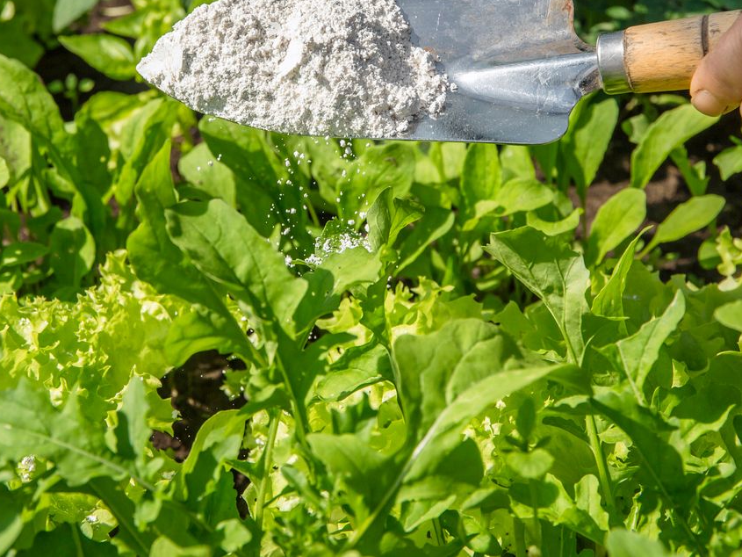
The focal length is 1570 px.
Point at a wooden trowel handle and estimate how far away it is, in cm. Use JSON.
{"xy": [659, 53], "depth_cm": 57.8}
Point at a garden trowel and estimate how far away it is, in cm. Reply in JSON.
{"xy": [538, 61], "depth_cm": 60.7}
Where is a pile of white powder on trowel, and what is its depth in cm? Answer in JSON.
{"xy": [301, 61], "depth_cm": 60.0}
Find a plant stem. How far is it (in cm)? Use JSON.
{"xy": [601, 466], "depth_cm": 53.9}
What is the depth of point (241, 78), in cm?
60.3
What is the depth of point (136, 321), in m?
0.64
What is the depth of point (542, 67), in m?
0.60
